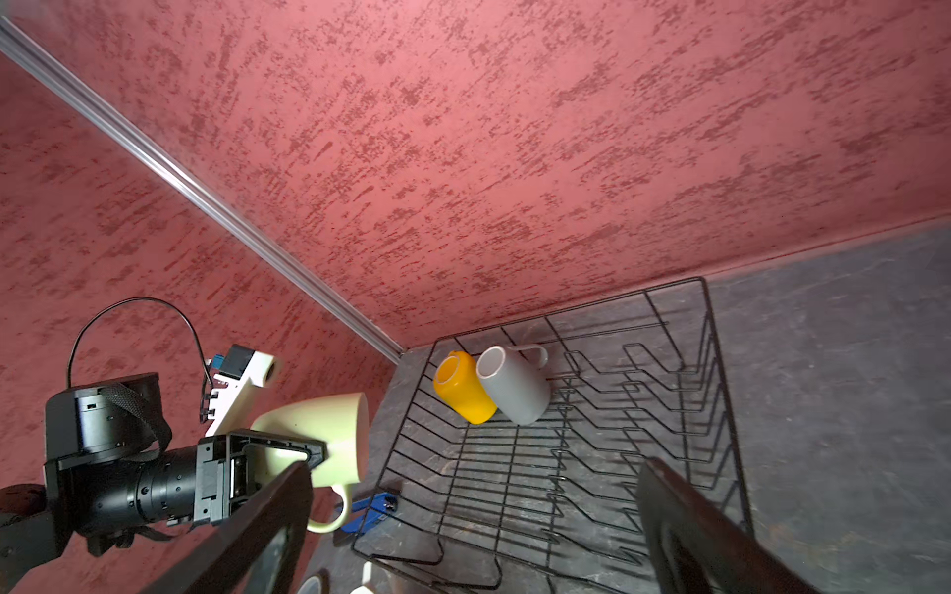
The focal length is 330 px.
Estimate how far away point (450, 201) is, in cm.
55.2
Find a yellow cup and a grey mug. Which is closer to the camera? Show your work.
Yellow cup: pixel (457, 384), depth ~ 53.5 cm
Grey mug: pixel (513, 382), depth ~ 47.4 cm
Depths: 47.4 < 53.5
Closer: grey mug
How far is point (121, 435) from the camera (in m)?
0.292
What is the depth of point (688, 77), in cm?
34.9
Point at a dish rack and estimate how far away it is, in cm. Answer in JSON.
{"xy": [516, 512], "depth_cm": 45.8}
